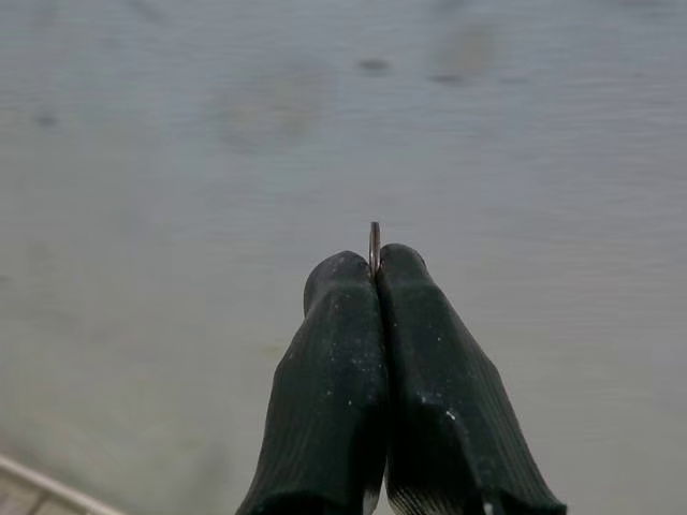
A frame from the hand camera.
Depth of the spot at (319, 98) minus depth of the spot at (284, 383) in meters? ~0.158 m.
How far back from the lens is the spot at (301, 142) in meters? ~0.235 m.
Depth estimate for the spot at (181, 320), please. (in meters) ~0.360 m.
